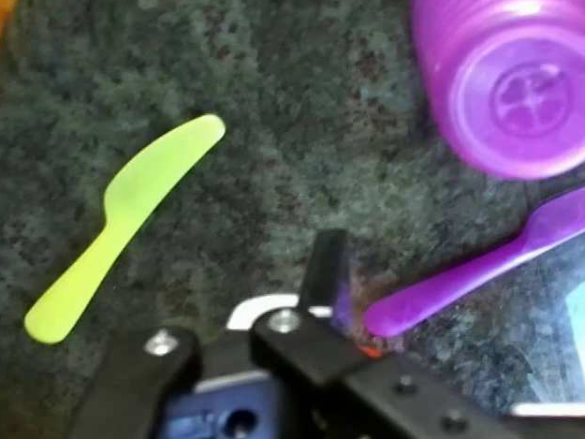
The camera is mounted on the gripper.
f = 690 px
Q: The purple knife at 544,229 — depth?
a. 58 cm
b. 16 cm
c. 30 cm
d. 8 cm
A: c
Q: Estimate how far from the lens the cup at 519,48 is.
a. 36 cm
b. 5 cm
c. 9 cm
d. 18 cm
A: d
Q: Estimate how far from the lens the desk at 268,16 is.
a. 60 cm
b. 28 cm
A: b
